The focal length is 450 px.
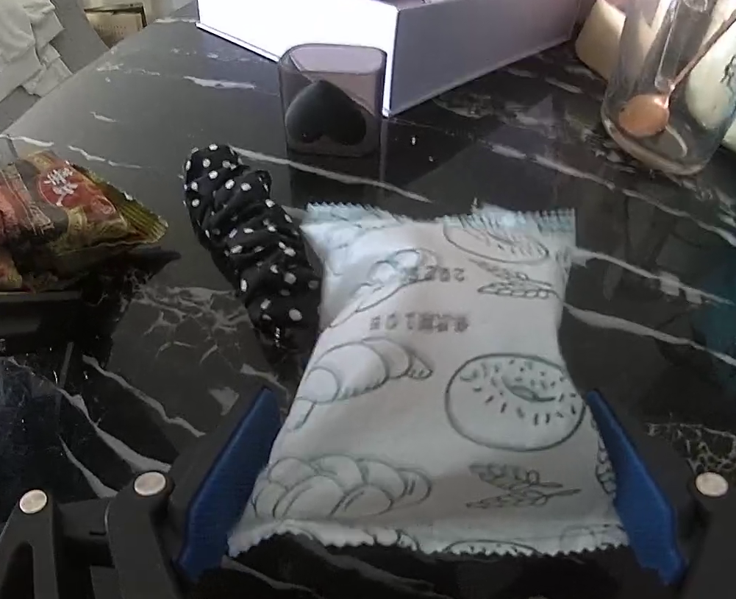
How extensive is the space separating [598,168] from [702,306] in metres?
0.09

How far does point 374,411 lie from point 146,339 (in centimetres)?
9.3

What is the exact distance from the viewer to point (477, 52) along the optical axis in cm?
23.7

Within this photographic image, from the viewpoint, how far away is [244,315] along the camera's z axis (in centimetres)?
15.1

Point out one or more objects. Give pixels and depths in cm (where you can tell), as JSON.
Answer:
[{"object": "glass", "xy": [666, 88]}, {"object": "white bread packet", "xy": [431, 383], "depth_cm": 9.7}, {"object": "black polka-dot scrunchie", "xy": [256, 242], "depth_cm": 13.4}, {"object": "open white box", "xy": [469, 15], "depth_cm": 20.8}, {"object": "dark clear cup", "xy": [331, 98]}]

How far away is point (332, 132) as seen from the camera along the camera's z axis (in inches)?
7.22

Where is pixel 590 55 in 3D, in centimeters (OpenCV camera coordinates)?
(16.4, -18.4, 27.5)

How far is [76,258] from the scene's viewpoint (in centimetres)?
13.9

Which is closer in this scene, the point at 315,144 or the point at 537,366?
the point at 537,366

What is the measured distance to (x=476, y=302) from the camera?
0.11 metres

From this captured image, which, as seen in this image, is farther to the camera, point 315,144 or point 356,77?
point 315,144

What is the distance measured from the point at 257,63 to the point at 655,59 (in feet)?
0.79

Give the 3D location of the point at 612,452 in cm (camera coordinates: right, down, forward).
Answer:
(5.3, 3.5, 8.5)

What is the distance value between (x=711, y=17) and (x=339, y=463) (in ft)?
0.74

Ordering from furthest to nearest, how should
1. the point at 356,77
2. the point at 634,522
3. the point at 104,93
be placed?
the point at 104,93
the point at 356,77
the point at 634,522

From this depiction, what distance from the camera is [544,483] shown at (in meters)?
0.09

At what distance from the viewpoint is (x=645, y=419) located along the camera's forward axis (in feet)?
0.41

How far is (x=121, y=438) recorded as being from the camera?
0.12 m
